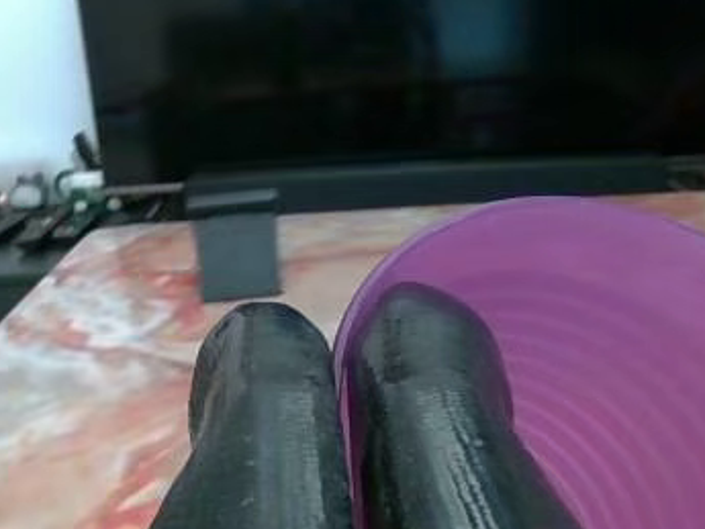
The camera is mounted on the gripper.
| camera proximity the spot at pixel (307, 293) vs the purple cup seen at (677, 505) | the purple cup seen at (677, 505) |
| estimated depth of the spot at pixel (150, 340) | 0.591 m |
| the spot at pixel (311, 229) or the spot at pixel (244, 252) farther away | the spot at pixel (311, 229) |
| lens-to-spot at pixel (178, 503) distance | 0.067 m |
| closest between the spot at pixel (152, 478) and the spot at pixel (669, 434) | the spot at pixel (669, 434) |
